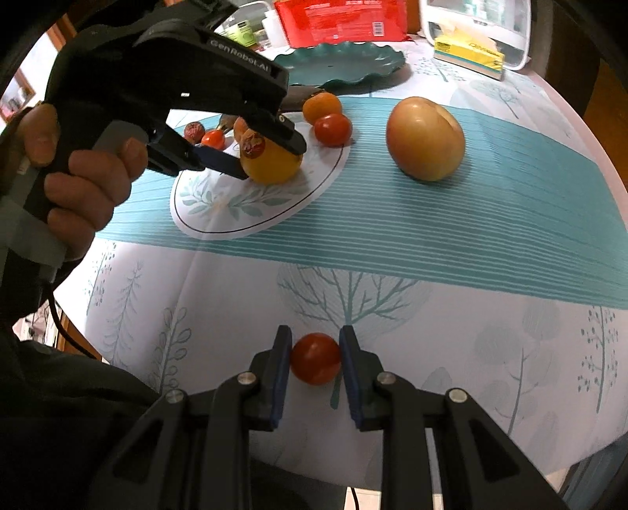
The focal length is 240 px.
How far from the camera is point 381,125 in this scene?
0.203 meters

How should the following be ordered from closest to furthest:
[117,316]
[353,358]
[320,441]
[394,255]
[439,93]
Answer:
[353,358] → [320,441] → [394,255] → [117,316] → [439,93]

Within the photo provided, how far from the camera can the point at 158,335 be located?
6.37 inches

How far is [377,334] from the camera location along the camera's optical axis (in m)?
0.132

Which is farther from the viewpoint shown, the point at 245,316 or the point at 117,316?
the point at 117,316

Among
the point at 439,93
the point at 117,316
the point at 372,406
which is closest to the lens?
the point at 372,406

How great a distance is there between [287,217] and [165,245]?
12.6cm

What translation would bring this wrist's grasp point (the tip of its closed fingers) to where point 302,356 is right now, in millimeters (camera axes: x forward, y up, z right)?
(-20, -4, -7)

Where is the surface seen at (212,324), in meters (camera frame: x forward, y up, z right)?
(0.156, -0.038, -0.072)

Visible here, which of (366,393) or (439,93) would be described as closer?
(366,393)

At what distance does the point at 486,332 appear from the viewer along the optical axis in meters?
0.116

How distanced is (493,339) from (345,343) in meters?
0.097

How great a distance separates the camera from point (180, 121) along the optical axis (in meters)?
0.325

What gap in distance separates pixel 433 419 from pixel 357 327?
7.8 cm

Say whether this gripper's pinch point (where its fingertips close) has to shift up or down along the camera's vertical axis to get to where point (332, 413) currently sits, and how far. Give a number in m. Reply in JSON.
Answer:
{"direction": "down", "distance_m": 0.045}

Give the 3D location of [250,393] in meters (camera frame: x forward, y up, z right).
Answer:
(0.071, -0.041, -0.021)

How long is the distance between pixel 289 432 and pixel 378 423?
80mm

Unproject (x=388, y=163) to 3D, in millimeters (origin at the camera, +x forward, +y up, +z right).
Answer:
(180, 90, 62)

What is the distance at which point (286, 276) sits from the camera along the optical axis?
0.159 m

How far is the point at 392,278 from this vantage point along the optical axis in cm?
14.3

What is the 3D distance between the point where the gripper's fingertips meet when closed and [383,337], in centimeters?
3.9

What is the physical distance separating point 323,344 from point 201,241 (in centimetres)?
14.0

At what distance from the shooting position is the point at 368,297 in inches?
5.58

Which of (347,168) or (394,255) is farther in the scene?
(347,168)

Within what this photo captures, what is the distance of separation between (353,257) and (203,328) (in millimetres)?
116

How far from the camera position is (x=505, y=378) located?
101 mm

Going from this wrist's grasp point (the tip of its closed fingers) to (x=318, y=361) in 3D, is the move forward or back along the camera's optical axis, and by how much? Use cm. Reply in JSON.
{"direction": "back", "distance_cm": 2.2}
